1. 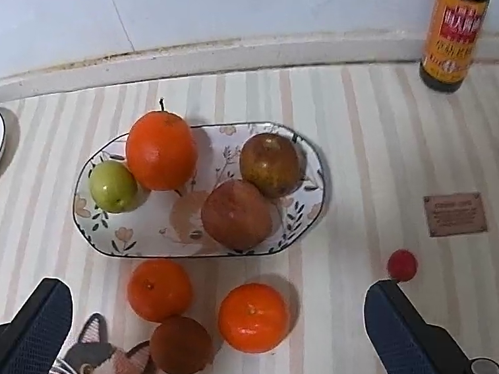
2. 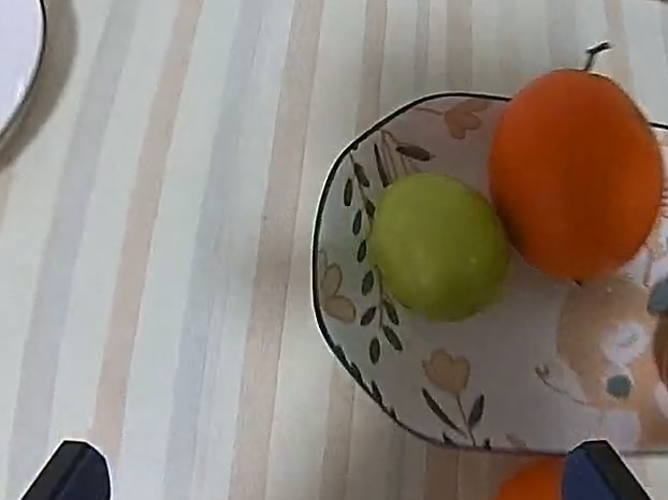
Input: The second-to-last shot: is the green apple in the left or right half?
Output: left
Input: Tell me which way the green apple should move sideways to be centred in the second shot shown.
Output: left
